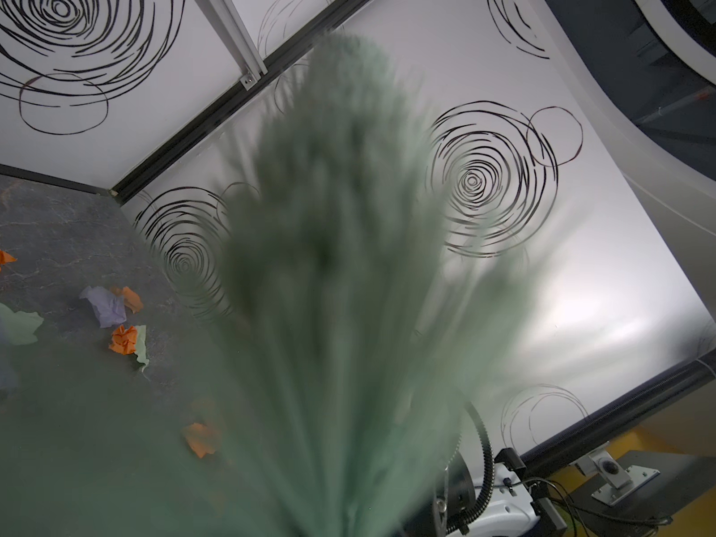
The image puts the spot at pixel (308, 21) at a depth of 0.64 meters.
Of the spot at pixel (682, 80) and the spot at pixel (69, 113), the camera is closer to the spot at pixel (69, 113).
The spot at pixel (650, 516) lies at roughly 0.53 meters from the camera.
The depth of the spot at pixel (519, 53) is 0.68 meters.
Between the spot at pixel (25, 231) and the spot at pixel (462, 87), the nearer to the camera turns out to be the spot at pixel (25, 231).
